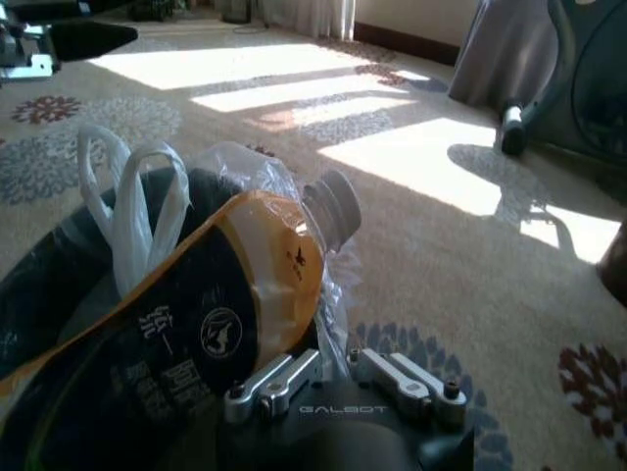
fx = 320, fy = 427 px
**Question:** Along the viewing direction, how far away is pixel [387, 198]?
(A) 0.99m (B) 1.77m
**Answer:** A

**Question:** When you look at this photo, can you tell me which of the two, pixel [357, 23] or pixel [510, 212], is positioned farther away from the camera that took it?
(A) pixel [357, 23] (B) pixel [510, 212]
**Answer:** A

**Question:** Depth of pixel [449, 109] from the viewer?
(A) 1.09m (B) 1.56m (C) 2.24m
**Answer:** B

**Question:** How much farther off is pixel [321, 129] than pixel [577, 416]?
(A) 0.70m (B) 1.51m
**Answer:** A

